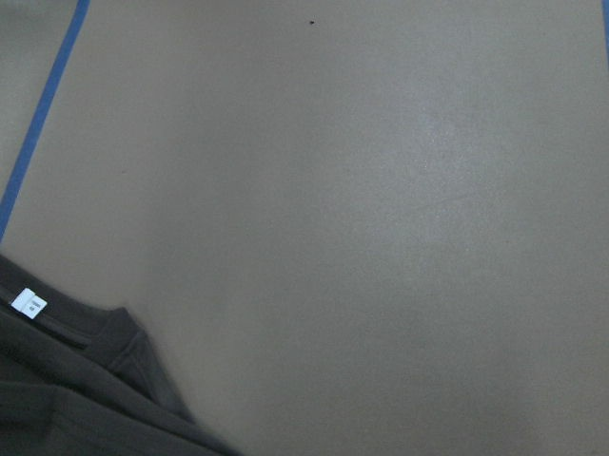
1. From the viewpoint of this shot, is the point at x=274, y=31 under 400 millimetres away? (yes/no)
yes
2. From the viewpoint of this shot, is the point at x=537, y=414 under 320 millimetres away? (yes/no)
yes
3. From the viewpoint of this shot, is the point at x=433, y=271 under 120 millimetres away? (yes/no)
no
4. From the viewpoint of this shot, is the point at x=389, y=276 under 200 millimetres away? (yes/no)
no
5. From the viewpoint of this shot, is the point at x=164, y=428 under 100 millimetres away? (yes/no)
no
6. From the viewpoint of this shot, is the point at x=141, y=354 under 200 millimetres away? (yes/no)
no
